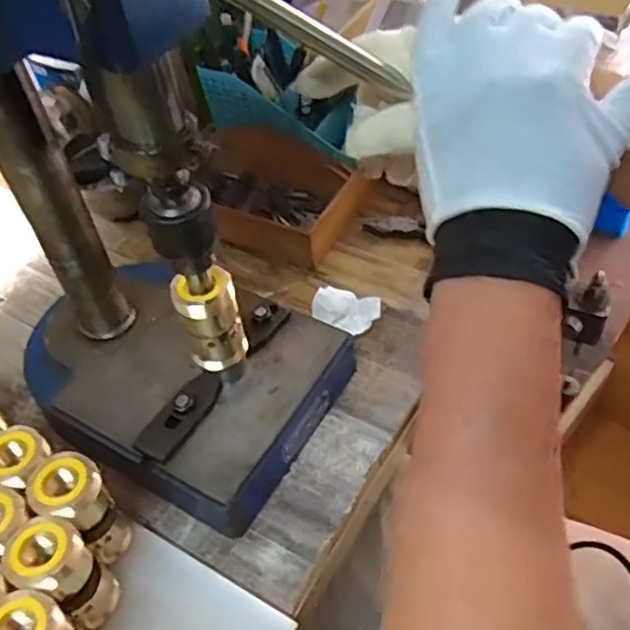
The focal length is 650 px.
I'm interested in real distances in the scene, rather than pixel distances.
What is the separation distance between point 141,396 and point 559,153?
34.4cm

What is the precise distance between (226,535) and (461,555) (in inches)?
10.60

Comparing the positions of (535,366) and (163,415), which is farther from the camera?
(163,415)

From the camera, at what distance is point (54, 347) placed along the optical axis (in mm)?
540

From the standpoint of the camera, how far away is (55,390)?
0.522 metres

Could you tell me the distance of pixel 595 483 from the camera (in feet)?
3.230

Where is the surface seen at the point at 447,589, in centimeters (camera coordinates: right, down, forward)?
(4.9, 10.2, 23.9)

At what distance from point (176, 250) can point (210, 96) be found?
1.116ft

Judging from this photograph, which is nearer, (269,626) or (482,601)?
(482,601)

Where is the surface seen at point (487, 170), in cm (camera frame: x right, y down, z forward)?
(8.0, -6.7, 29.7)

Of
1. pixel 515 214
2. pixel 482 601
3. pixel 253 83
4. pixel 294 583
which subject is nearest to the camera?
pixel 482 601

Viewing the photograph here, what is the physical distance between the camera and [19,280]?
66.2cm

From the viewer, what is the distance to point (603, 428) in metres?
1.014

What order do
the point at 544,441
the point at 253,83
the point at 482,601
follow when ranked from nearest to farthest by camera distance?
the point at 482,601
the point at 544,441
the point at 253,83

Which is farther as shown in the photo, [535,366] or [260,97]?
[260,97]

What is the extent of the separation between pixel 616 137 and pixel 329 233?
34.9cm

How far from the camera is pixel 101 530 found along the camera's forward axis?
445 millimetres

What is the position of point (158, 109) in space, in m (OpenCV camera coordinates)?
(-0.080, -0.106, 0.335)

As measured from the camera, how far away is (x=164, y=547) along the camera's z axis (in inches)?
18.08

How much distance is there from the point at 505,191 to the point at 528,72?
0.058 meters

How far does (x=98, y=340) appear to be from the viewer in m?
0.541

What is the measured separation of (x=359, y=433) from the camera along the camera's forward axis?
0.523 metres

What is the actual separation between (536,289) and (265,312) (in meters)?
0.285
